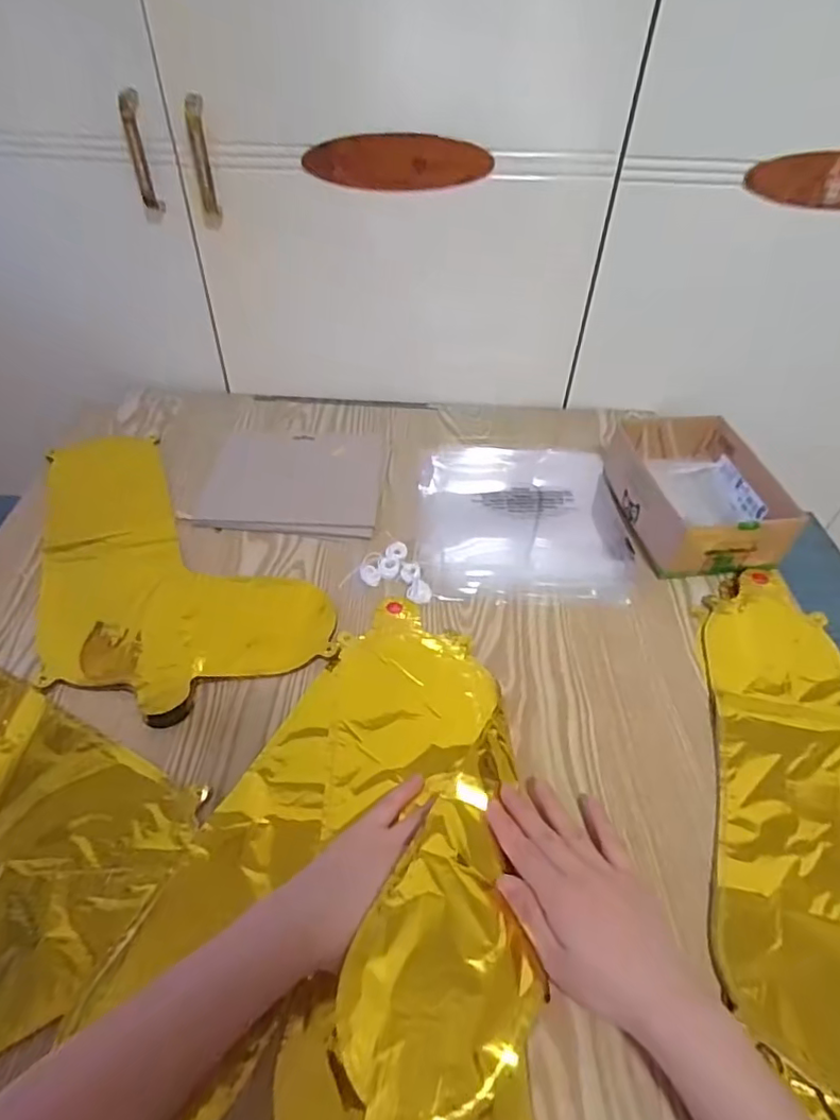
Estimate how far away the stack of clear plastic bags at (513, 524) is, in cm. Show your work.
Edges: (418, 548), (632, 548)
True span ≈ 23.5 cm
Apparent span = 632 − 418 = 214 px
Focal length ≈ 590 px
Depth = focal length × true span ÷ apparent span = 590 × 23.5 ÷ 214 = 64.8 cm
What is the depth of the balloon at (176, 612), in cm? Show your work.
Edges: (36, 611), (336, 611)
True span ≈ 29.3 cm
Apparent span = 336 − 36 = 300 px
Depth = focal length × true span ÷ apparent span = 590 × 29.3 ÷ 300 = 57.6 cm
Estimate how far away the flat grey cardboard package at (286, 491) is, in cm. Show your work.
Edges: (207, 476), (381, 487)
True span ≈ 19.5 cm
Apparent span = √((381 − 207)² + (487 − 476)²) = 174 px
Depth = focal length × true span ÷ apparent span = 590 × 19.5 ÷ 174 = 66.1 cm
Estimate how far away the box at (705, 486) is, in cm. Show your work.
Edges: (615, 506), (800, 506)
True span ≈ 19.2 cm
Apparent span = 800 − 615 = 185 px
Depth = focal length × true span ÷ apparent span = 590 × 19.2 ÷ 185 = 61.2 cm
